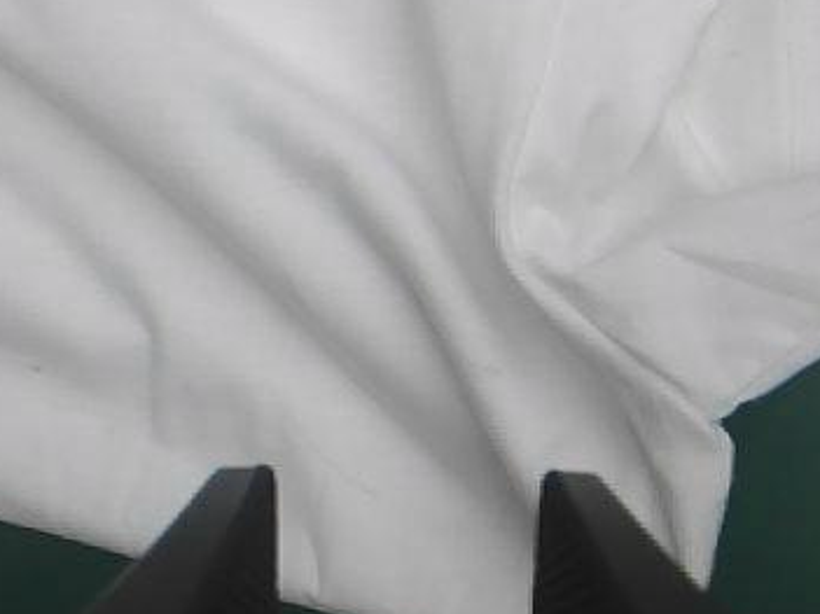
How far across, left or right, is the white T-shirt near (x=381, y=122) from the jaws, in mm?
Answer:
left by 4 millimetres
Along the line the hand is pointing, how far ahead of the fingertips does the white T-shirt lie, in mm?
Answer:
about 164 millimetres
